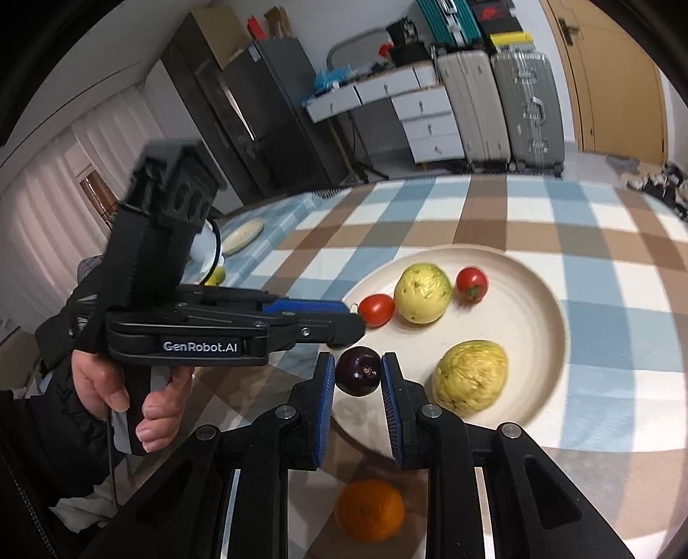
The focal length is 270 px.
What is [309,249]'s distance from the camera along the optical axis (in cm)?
50.6

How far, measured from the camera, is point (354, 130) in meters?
2.631

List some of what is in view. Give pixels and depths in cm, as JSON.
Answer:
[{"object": "orange", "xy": [370, 509], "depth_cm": 13.4}]

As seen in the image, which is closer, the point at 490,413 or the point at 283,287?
the point at 490,413

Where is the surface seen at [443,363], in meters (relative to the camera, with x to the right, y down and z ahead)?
(0.063, 0.048, 0.182)

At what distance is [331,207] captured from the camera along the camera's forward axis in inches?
24.50

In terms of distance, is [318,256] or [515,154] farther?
[515,154]

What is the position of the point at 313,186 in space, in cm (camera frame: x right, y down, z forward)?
(-49.0, -126.2, 278.5)

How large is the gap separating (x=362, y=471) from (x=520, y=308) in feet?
0.716

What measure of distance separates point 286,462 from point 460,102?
2.145m

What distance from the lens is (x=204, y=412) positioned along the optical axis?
30.4 centimetres

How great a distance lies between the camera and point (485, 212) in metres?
0.381

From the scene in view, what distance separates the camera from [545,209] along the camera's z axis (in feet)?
1.081

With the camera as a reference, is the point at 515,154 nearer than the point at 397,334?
No

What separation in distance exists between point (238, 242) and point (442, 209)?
0.855 m

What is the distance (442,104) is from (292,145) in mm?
1626

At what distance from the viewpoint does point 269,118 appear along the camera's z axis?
2231mm

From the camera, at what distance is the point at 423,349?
25.5cm
